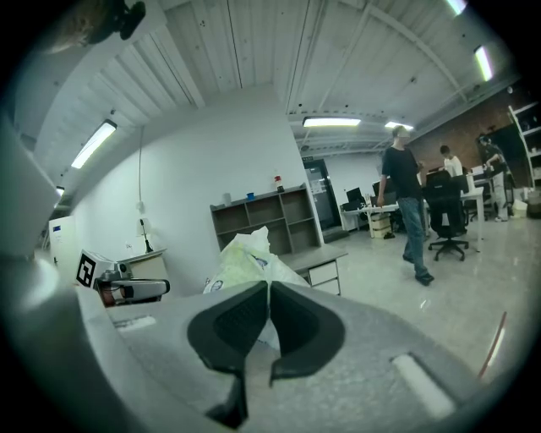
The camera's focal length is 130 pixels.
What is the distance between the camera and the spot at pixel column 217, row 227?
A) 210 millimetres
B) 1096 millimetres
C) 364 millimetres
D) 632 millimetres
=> B
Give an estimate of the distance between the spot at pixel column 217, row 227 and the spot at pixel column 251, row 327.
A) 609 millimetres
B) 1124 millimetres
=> B
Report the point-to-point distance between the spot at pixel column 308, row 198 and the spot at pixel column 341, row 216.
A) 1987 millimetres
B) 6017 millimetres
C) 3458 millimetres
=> C
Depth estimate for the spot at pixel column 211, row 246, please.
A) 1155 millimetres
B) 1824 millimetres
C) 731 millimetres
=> A
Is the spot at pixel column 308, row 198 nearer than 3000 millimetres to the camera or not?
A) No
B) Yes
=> B
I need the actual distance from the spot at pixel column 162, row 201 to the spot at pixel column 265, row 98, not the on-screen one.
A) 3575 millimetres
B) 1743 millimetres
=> B
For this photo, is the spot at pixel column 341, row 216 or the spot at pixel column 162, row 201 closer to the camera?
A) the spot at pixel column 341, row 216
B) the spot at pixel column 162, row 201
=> B
